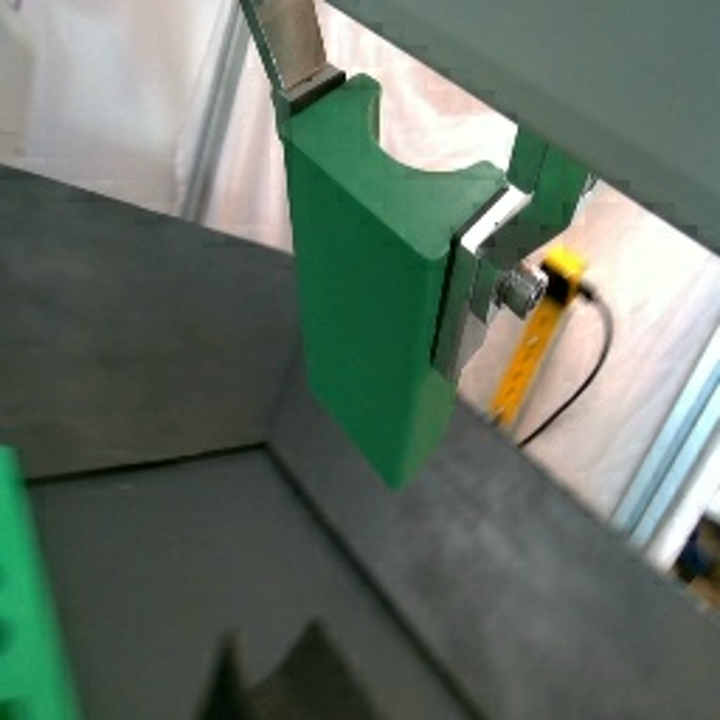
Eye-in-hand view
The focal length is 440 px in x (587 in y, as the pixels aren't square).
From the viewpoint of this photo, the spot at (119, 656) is 11.7 in away.
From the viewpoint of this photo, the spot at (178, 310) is 19.2 in away.
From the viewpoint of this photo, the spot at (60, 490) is 14.7 in away.
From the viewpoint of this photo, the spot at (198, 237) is 20.5 in away.
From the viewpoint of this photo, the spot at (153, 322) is 18.1 in away.
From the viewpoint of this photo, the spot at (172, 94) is 37.2 in away.
